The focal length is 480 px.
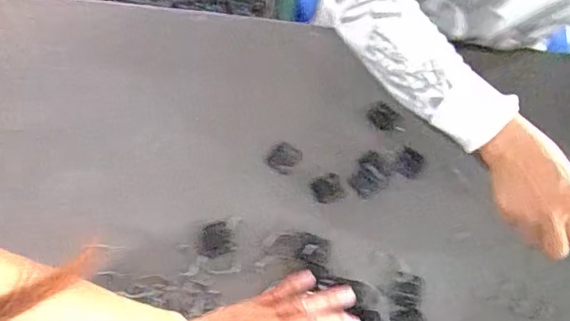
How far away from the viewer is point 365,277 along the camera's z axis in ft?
1.625

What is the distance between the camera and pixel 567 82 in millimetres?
641

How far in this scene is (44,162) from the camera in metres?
0.545

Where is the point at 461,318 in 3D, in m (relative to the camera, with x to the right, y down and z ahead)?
(0.177, 0.159, 0.486)

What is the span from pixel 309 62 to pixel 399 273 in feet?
0.932

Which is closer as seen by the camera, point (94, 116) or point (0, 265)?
point (0, 265)

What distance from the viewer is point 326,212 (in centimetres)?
52.7

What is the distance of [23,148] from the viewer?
55.0 centimetres

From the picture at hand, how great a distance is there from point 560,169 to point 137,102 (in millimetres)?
469

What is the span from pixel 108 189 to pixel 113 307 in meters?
0.213

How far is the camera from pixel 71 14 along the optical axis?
2.082 ft

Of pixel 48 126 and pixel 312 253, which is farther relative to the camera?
pixel 48 126

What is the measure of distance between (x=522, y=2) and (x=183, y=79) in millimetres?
419

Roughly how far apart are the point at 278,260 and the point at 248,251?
0.033 metres

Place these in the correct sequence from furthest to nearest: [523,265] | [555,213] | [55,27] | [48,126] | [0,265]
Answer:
[55,27], [48,126], [523,265], [555,213], [0,265]

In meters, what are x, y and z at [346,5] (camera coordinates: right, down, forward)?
(0.067, -0.168, 0.522)

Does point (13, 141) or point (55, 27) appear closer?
point (13, 141)

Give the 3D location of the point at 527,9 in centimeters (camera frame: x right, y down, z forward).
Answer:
(28.9, -18.0, 57.5)

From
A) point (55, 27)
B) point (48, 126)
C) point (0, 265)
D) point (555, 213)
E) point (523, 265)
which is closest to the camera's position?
point (0, 265)

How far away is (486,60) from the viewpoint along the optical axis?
64.2cm

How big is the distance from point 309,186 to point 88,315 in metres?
0.277

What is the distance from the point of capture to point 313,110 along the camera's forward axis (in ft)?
1.924

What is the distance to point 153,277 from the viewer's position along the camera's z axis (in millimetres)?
482
